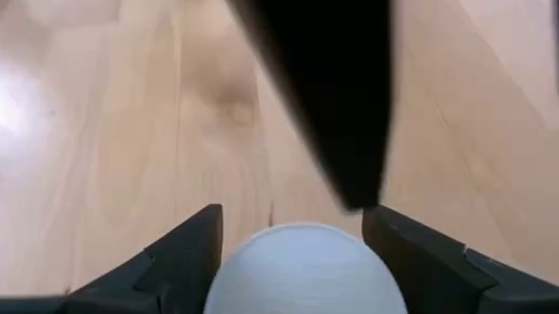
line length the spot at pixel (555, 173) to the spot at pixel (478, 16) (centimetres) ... 11.8
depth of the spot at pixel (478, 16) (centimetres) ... 22.9
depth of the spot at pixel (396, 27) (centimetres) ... 22.7
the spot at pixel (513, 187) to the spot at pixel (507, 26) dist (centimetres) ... 11.9
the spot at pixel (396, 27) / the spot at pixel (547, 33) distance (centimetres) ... 8.8
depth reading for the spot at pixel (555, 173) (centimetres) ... 16.2
